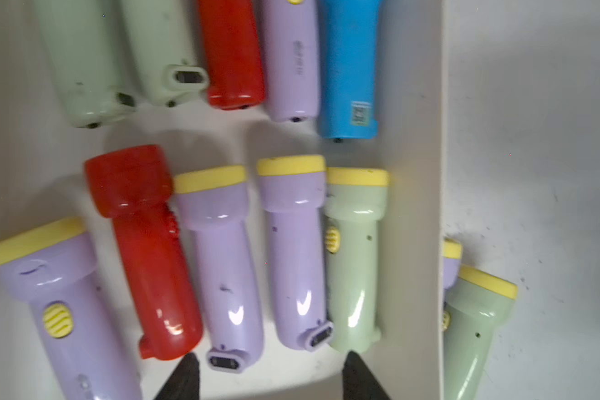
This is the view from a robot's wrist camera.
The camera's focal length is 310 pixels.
To line the hand up with the lilac flashlight at (293, 175), how far left or right, and how far up or down? [millimetres] No need to be exact. Answer in a sentence. Move the gripper 15 millimeters right and 12 millimeters up.
To line the hand up with the red flashlight at (126, 175), how far left or right, and how far up or down? [millimetres] No need to be exact. Answer in a sentence. Move the gripper 78 millimeters left and 19 millimeters up.
Along the gripper's forward direction, how far do the fingertips have left to the red flashlight at (126, 175)? [millimetres] No need to be exact. Tell me briefly. 92 millimeters from the fingertips.
How far should the end effector advance along its axis to be level with the lilac flashlight at (293, 175)? [millimetres] No need to be exact. Tell me briefly. 108 millimeters from the fingertips.
